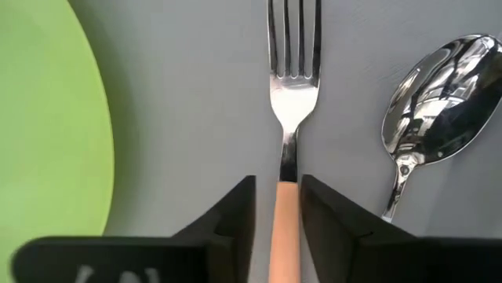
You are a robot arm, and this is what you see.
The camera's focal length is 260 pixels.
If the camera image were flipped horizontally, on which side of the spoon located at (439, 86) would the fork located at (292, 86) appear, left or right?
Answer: right
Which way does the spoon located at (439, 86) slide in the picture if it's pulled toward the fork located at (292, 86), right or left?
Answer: left
